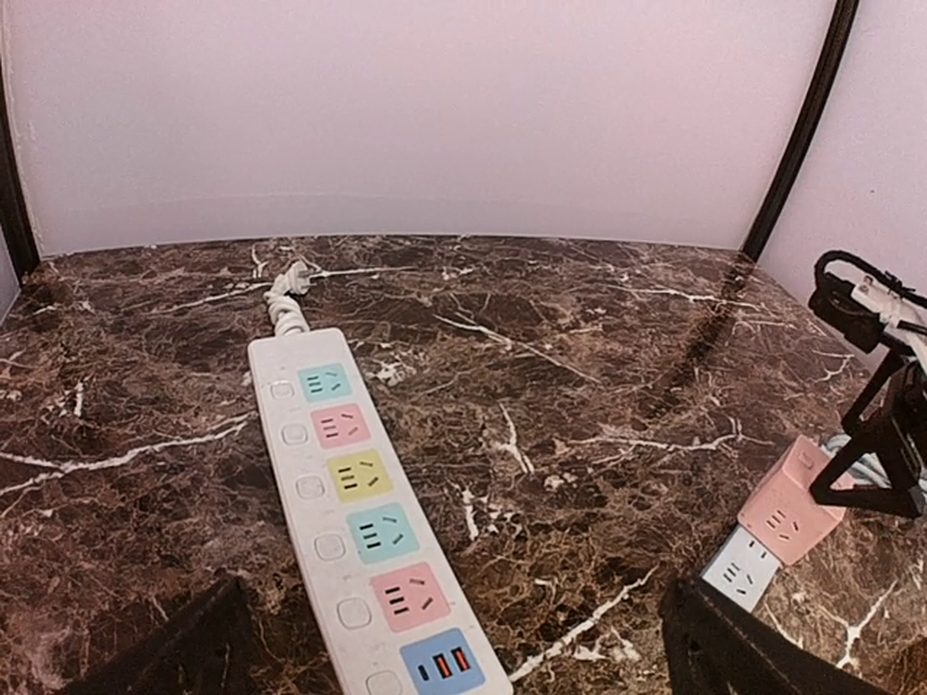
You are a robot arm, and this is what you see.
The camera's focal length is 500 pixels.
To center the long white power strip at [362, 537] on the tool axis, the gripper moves 5.3 centimeters left and 11.5 centimeters down.
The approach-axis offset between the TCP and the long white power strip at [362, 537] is 13.4 centimeters.
